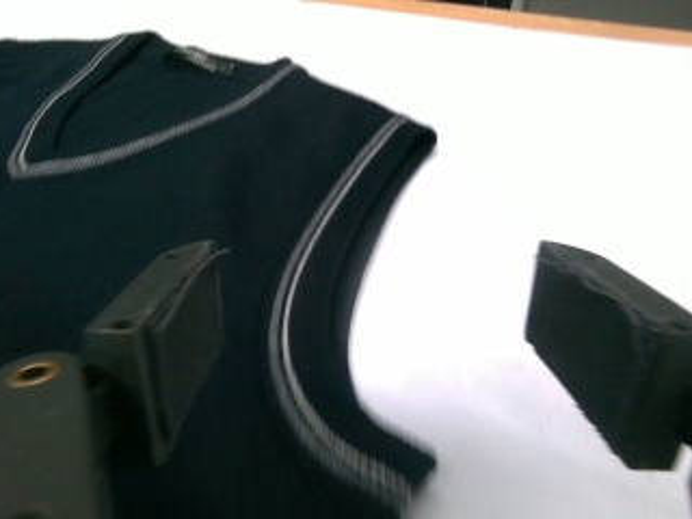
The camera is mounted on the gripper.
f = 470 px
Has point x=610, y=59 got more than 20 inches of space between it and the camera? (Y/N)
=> N
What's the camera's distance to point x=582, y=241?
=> Approximately 8.4 inches
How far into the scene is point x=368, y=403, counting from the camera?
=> Approximately 6.3 inches
